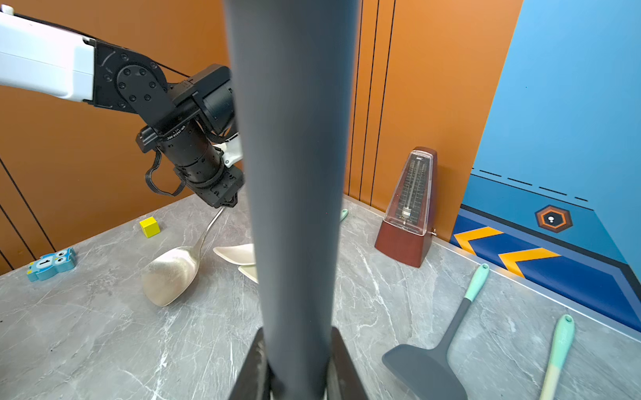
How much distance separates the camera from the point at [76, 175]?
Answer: 55.2 cm
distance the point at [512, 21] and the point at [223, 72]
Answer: 43.8 cm
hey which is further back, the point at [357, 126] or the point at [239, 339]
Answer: The point at [357, 126]
